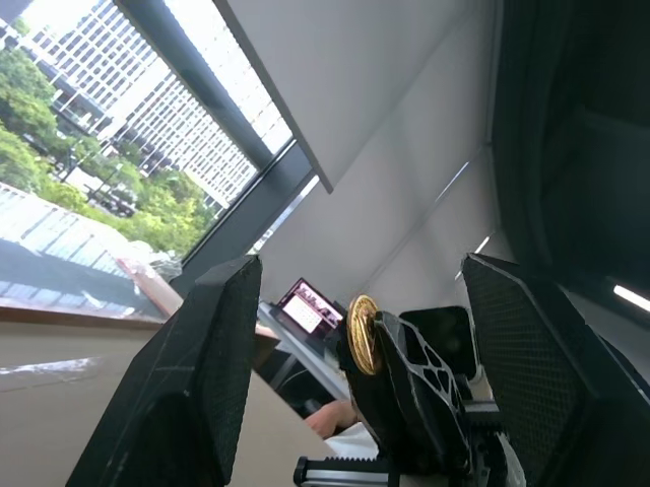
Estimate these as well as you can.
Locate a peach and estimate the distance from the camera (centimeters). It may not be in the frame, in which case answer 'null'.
null

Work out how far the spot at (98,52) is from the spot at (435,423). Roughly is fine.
179 centimeters

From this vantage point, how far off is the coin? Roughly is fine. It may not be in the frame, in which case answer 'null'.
11 centimeters

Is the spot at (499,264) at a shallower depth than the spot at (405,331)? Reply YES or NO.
YES

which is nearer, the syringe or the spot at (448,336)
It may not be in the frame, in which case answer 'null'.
null

